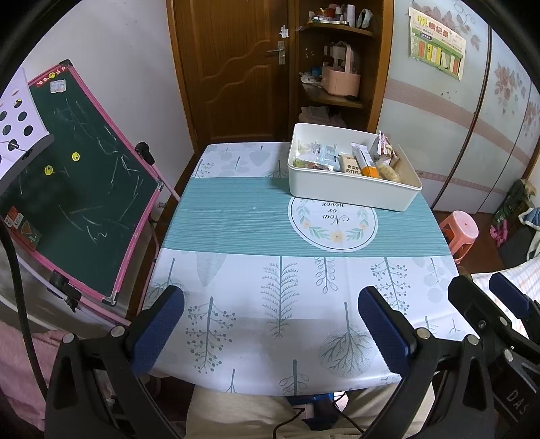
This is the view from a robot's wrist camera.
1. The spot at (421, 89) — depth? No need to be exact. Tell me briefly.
About 26 in from the camera.
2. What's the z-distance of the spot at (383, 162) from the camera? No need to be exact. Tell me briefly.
19 in from the camera.
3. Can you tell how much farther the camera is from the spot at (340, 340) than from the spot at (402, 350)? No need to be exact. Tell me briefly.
Something like 8 in.
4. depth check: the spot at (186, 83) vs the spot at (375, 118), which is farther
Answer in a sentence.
The spot at (186, 83) is more distant.
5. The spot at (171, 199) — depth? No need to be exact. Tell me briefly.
About 54 in from the camera.
